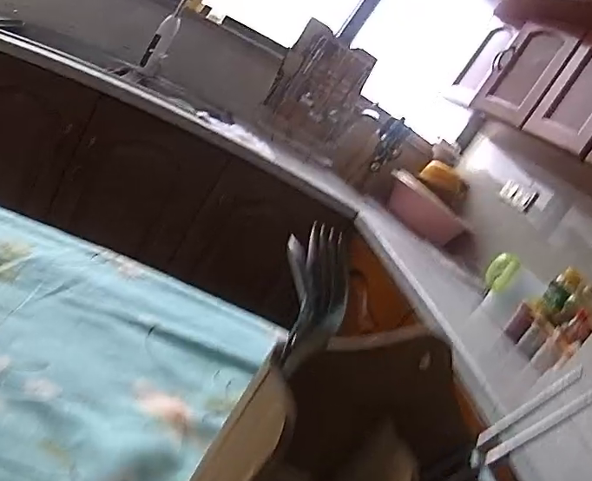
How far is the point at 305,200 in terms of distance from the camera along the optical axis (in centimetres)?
144.5

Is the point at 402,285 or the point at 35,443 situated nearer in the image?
the point at 35,443

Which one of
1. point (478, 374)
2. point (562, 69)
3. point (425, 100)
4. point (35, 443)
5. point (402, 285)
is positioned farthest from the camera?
point (425, 100)

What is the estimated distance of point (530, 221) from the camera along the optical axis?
6.168 ft

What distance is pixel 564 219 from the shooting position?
5.765 ft

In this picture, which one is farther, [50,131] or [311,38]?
[311,38]

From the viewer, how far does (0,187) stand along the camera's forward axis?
1288mm

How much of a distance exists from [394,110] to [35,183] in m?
1.506

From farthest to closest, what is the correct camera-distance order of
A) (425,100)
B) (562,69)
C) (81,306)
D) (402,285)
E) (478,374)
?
(425,100), (562,69), (402,285), (478,374), (81,306)

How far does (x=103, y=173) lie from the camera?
1.324 meters

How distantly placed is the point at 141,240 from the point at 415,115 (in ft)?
4.601

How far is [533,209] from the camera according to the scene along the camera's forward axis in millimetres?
1898

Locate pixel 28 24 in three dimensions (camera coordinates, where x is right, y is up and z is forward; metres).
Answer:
(-0.857, 0.787, 1.588)

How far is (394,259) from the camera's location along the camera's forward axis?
1.308 meters

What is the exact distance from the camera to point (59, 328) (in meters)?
0.419

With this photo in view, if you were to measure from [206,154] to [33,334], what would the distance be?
3.316 ft

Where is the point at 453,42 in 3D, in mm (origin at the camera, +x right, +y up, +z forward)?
(673, 881, 2182)

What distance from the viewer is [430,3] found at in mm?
2104

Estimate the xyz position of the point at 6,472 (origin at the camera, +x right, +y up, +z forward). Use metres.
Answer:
(-0.172, -0.130, 0.268)

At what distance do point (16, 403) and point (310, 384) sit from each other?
0.663ft

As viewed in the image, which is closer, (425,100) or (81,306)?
(81,306)

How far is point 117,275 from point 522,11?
1906 mm

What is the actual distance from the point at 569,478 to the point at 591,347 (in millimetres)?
477
